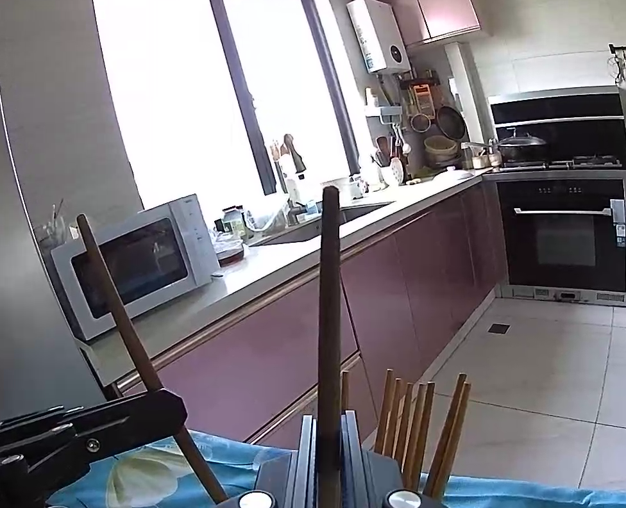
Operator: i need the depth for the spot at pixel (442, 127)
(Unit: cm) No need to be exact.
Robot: 259 cm.
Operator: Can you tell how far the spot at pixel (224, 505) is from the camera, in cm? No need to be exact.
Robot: 7 cm.
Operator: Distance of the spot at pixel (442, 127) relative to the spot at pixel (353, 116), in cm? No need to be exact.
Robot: 69 cm.
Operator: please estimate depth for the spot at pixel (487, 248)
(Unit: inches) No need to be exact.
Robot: 87 in.
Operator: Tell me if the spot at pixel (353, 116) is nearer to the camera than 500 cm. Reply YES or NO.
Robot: YES.
